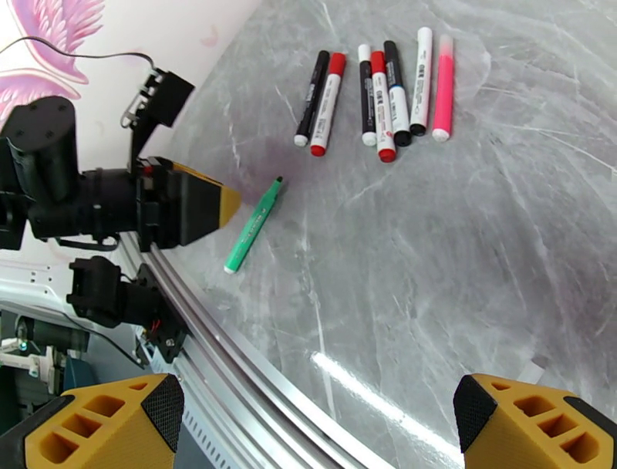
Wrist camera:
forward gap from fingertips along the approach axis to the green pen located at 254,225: 27 centimetres
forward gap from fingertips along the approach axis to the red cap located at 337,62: 35 centimetres
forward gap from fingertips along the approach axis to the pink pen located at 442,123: 21 centimetres
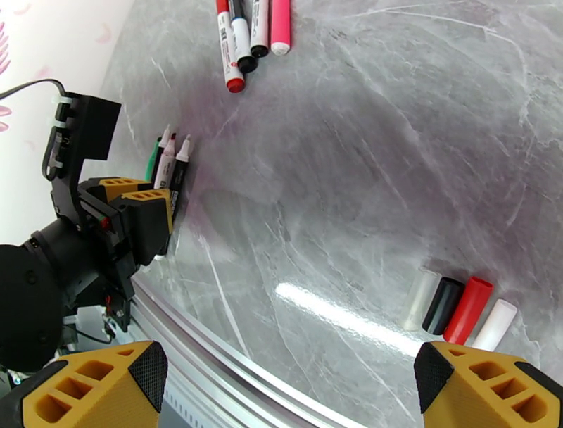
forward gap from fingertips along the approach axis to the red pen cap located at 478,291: 4 centimetres
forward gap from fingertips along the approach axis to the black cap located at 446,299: 5 centimetres
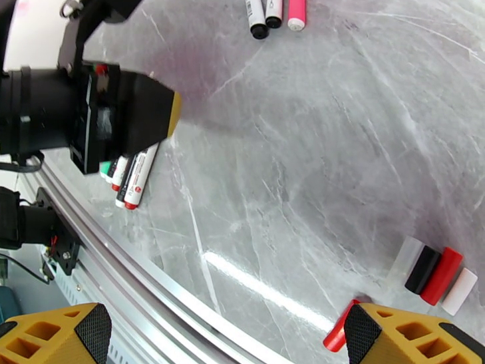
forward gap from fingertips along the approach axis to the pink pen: 20 centimetres
